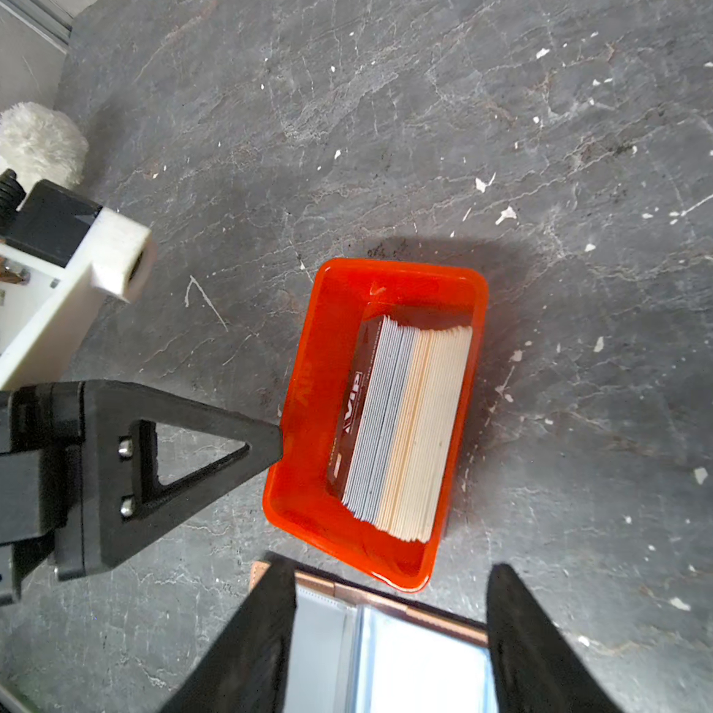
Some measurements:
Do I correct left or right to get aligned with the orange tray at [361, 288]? left
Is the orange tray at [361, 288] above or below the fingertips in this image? above
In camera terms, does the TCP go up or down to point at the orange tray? up
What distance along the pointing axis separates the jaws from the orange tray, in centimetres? 15.6
